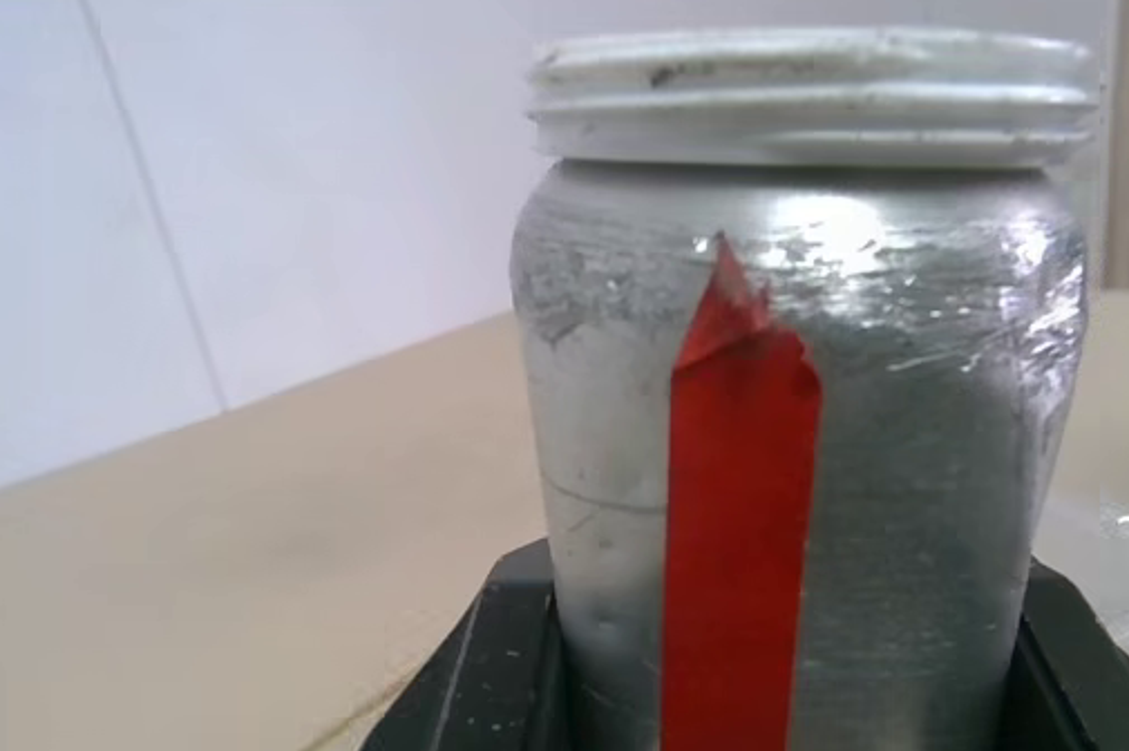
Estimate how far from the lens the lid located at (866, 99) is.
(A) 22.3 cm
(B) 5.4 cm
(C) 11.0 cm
(B)
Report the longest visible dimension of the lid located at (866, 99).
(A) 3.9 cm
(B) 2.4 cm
(A)
